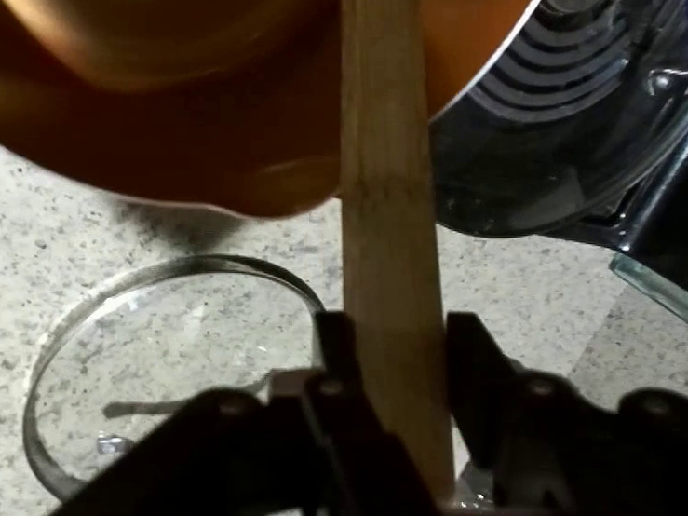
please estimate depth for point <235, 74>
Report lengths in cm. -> 32 centimetres
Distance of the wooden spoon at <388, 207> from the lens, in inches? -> 7 inches
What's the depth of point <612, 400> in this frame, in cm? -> 69 centimetres
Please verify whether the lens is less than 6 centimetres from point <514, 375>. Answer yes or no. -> No
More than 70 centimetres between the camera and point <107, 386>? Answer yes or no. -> No
